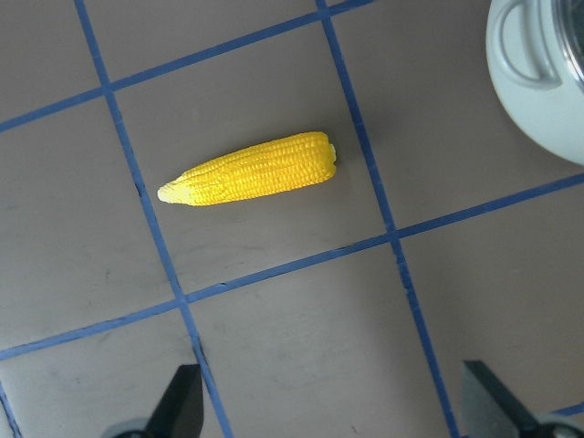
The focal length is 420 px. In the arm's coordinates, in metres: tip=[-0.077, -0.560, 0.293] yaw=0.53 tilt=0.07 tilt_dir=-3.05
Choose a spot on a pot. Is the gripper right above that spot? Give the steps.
Pot: pixel (534, 36)
Going straight down, the gripper lands at: (324, 253)
Gap right in the image ≈ 0.158 m
Gap up in the image ≈ 0.182 m
Image right, in the arm's axes = (cos(yaw), sin(yaw)) = (cos(0.53), sin(0.53)) = (0.863, 0.506)
Image up, in the arm's axes = (-sin(yaw), cos(yaw)) = (-0.506, 0.863)
Move = gap right × image right + gap up × image up = 0.158 × (0.863, 0.506) + 0.182 × (-0.506, 0.863) = (0.044, 0.237) m
New position = tip + move = (-0.077, -0.560) + (0.044, 0.237) = (-0.033, -0.323) m
Length of the move = √(0.044² + 0.237²) = 0.241 m
Lined up (within 0.02 m)? 0.241 ≥ 0.02, so no
